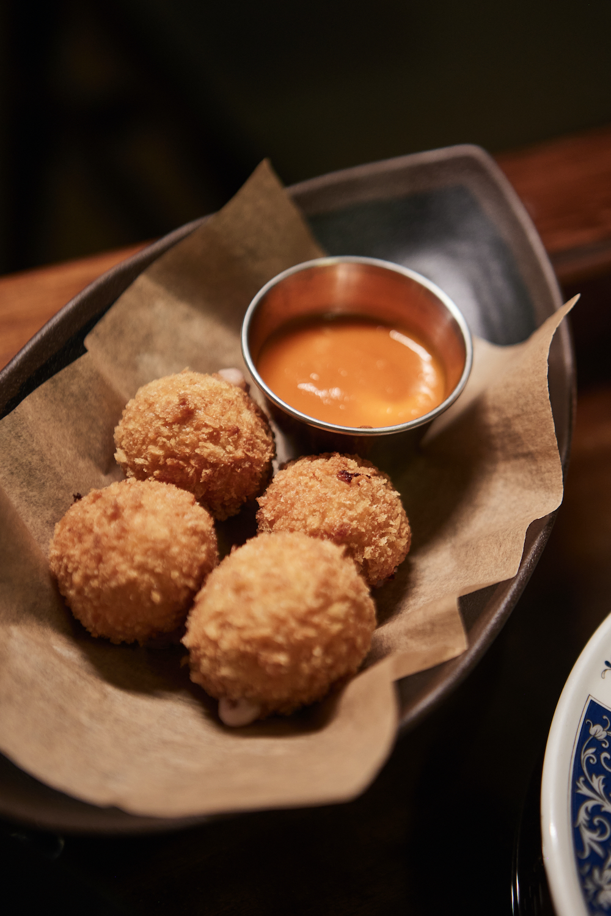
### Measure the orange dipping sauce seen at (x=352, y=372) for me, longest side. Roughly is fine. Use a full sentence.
End to end, the orange dipping sauce seen at (x=352, y=372) spans about 0.05 metres.

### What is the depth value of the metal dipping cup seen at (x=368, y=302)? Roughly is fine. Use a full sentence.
The distance between the lens and the metal dipping cup seen at (x=368, y=302) is 0.28 metres.

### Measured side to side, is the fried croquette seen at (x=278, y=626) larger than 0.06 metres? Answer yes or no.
No

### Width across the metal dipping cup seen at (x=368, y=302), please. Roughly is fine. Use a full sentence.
The real-world width of the metal dipping cup seen at (x=368, y=302) is close to 0.06 metres.

